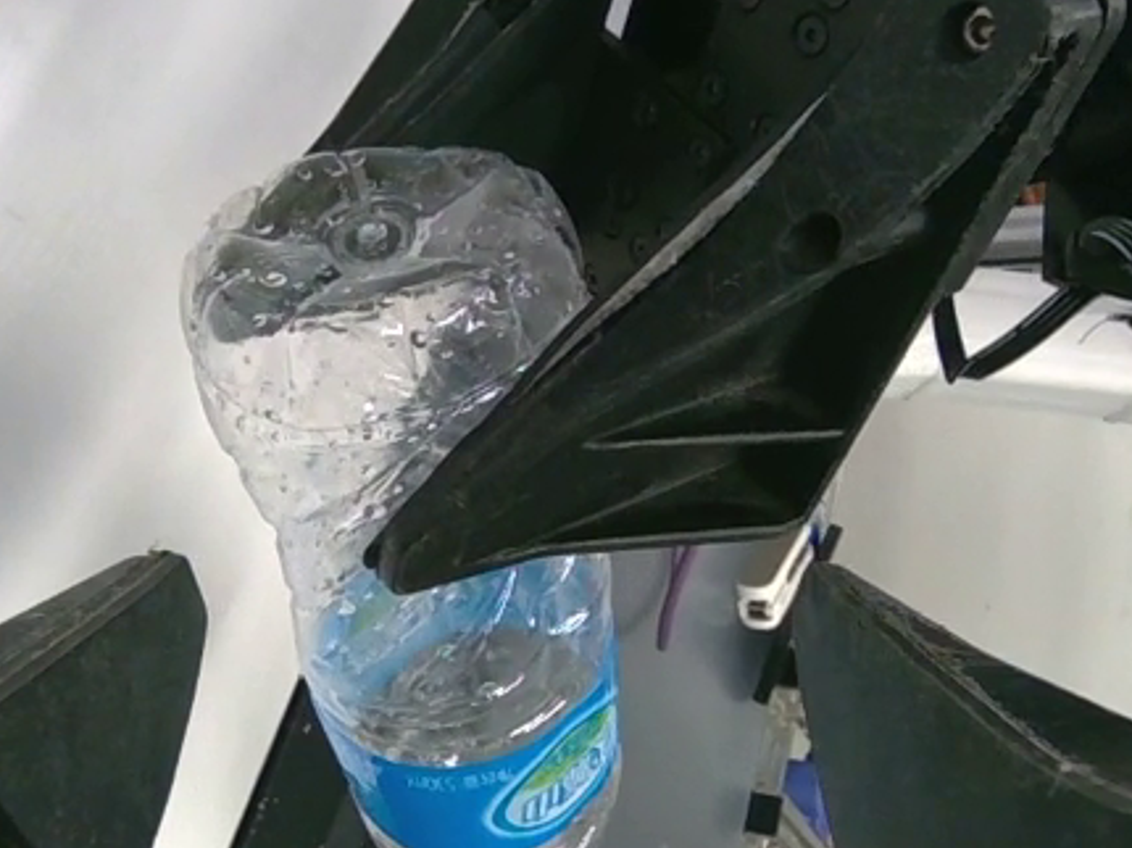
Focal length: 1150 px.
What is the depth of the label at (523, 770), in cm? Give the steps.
Actual size ~ 5.6 cm
Endpoints: (357, 800), (617, 754)
Size in pixels = sqrt((617 - 357)**2 + (800 - 754)**2) = 264 px
Depth = focal length * actual size / size in pixels = 1150 * 5.6 / 264 = 24.4 cm
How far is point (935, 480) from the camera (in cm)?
252.1
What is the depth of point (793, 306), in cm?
17.8
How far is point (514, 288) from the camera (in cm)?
17.0
